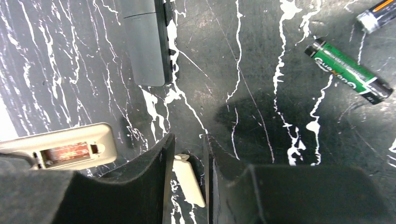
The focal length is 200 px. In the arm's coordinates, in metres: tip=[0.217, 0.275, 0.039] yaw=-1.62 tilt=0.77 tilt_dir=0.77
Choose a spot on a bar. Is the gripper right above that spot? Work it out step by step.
Bar: at (146, 42)
Spot straight below the gripper: (207, 125)
Offset right in the picture ≈ -0.049 m
Offset up in the picture ≈ 0.066 m
Picture right, in the arm's axes = (cos(yaw), sin(yaw)) = (cos(-1.62), sin(-1.62)) = (-0.049, -0.999)
Picture up, in the arm's axes = (-sin(yaw), cos(yaw)) = (0.999, -0.049)
Move = offset right × picture right + offset up × picture up = -0.049 × (-0.049, -0.999) + 0.066 × (0.999, -0.049) = (0.068, 0.046) m
Target = tip + move = (0.217, 0.275) + (0.068, 0.046) = (0.285, 0.321) m
Length of the move = √(0.068² + 0.046²) = 0.082 m
Lined up (within 0.02 m)? 0.082 ≥ 0.02, so no
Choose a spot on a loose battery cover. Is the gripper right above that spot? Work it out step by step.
Loose battery cover: at (189, 179)
Spot straight below the gripper: (207, 125)
Offset right in the picture ≈ -0.016 m
Offset up in the picture ≈ -0.060 m
Picture right, in the arm's axes = (cos(yaw), sin(yaw)) = (cos(-1.62), sin(-1.62)) = (-0.049, -0.999)
Picture up, in the arm's axes = (-sin(yaw), cos(yaw)) = (0.999, -0.049)
Move = offset right × picture right + offset up × picture up = -0.016 × (-0.049, -0.999) + (-0.060) × (0.999, -0.049) = (-0.059, 0.019) m
Target = tip + move = (0.217, 0.275) + (-0.059, 0.019) = (0.158, 0.294) m
Length of the move = √((-0.059)² + 0.019²) = 0.062 m
Lined up (within 0.02 m)? 0.062 ≥ 0.02, so no
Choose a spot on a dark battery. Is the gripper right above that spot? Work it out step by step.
Dark battery: at (376, 13)
Spot straight below the gripper: (207, 125)
Offset right in the picture ≈ 0.090 m
Offset up in the picture ≈ 0.080 m
Picture right, in the arm's axes = (cos(yaw), sin(yaw)) = (cos(-1.62), sin(-1.62)) = (-0.049, -0.999)
Picture up, in the arm's axes = (-sin(yaw), cos(yaw)) = (0.999, -0.049)
Move = offset right × picture right + offset up × picture up = 0.090 × (-0.049, -0.999) + 0.080 × (0.999, -0.049) = (0.076, -0.094) m
Target = tip + move = (0.217, 0.275) + (0.076, -0.094) = (0.293, 0.181) m
Length of the move = √(0.076² + (-0.094)²) = 0.121 m
Lined up (within 0.02 m)? 0.121 ≥ 0.02, so no
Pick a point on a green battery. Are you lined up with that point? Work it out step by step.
Green battery: at (348, 70)
Spot straight below the gripper: (207, 125)
Offset right in the picture ≈ 0.086 m
Offset up in the picture ≈ 0.055 m
Picture right, in the arm's axes = (cos(yaw), sin(yaw)) = (cos(-1.62), sin(-1.62)) = (-0.049, -0.999)
Picture up, in the arm's axes = (-sin(yaw), cos(yaw)) = (0.999, -0.049)
Move = offset right × picture right + offset up × picture up = 0.086 × (-0.049, -0.999) + 0.055 × (0.999, -0.049) = (0.051, -0.089) m
Target = tip + move = (0.217, 0.275) + (0.051, -0.089) = (0.268, 0.186) m
Length of the move = √(0.051² + (-0.089)²) = 0.103 m
Lined up (within 0.02 m)? 0.103 ≥ 0.02, so no
